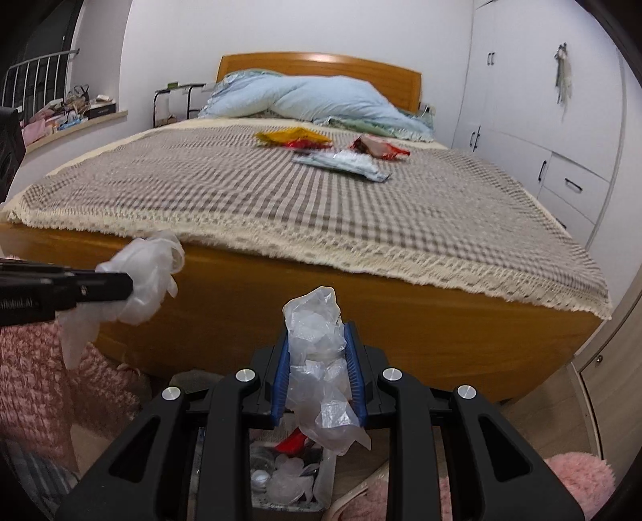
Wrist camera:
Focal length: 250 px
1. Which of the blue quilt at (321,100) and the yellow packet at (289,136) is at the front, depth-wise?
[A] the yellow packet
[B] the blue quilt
[A]
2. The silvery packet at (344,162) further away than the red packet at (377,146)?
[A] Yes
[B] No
[B]
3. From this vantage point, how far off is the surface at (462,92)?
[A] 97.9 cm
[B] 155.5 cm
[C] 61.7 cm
[B]
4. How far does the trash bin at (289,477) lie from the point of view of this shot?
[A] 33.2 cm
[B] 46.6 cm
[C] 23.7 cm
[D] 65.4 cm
[C]
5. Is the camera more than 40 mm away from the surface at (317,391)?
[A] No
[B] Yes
[B]
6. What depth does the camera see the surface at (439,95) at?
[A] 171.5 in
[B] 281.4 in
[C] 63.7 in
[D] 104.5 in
[C]
